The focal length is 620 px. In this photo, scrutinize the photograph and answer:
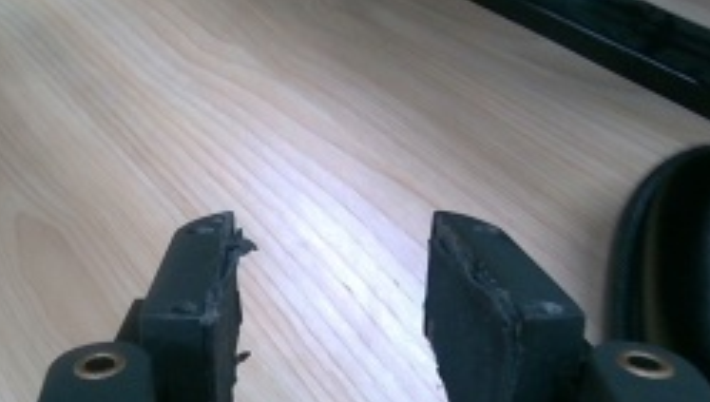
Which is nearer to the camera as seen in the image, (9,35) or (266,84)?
(266,84)

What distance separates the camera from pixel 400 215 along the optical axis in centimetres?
24.0

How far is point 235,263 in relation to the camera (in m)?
0.09

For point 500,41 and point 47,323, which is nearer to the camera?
point 47,323

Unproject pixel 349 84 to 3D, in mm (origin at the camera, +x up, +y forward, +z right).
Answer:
(52, 281, -3)

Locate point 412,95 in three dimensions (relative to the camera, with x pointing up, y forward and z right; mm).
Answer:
(45, 273, 24)

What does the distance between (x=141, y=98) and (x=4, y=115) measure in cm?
7.5

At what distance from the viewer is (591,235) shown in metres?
0.23

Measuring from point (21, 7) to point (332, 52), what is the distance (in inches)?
7.65

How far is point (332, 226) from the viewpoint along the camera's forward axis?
0.24 m

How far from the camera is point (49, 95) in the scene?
30.1cm

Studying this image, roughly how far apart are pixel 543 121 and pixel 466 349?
0.19 meters

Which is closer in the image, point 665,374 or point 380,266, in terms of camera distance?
point 665,374

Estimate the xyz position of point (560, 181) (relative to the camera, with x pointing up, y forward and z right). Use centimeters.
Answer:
(0.7, 24.1, 7.5)

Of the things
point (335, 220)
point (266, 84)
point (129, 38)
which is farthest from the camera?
point (129, 38)

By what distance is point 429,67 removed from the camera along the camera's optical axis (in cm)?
28.1

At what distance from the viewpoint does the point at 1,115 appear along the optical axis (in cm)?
29.7

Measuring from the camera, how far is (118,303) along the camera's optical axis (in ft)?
0.76

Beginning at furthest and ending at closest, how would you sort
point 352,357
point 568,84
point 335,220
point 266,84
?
point 266,84 > point 568,84 > point 335,220 > point 352,357

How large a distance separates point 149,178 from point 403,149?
4.31 inches

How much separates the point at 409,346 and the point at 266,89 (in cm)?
13.7

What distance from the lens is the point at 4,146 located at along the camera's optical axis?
11.22 inches

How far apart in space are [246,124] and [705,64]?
18.1 centimetres
